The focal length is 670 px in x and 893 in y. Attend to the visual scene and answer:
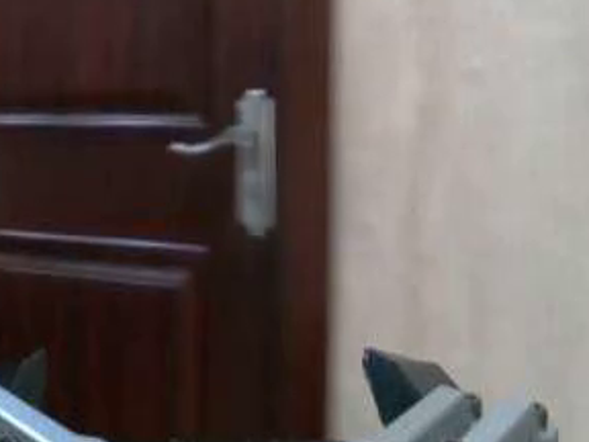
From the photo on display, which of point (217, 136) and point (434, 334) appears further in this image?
point (217, 136)

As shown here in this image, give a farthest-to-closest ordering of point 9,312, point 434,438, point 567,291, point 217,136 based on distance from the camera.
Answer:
point 9,312 > point 217,136 > point 567,291 > point 434,438

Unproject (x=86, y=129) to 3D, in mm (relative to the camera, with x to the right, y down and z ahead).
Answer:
(-308, -101, 944)

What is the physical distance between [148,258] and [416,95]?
0.412 m

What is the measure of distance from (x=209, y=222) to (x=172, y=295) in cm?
9.9

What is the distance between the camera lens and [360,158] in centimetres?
79.3

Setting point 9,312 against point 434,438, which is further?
point 9,312

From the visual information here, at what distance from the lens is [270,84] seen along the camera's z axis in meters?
0.895

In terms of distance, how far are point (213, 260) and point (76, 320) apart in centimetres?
23.1

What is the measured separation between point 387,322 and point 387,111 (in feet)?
0.596

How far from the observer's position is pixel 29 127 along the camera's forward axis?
3.146 feet

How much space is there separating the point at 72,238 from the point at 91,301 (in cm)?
7.7

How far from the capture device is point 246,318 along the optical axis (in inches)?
36.53

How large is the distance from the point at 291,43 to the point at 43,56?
0.409 metres

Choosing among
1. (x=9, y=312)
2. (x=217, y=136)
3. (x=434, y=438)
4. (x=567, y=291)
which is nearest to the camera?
(x=434, y=438)

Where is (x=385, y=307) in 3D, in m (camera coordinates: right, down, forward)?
(0.099, 0.073, 0.802)

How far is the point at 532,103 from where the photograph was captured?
0.763m

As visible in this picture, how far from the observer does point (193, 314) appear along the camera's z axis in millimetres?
941

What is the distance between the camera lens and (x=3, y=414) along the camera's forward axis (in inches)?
5.44

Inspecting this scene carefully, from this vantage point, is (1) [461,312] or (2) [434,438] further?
(1) [461,312]

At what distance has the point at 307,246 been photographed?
792 mm

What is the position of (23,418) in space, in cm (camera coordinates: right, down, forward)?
(-5.8, 3.2, 13.7)

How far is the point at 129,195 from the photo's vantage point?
94.3 centimetres
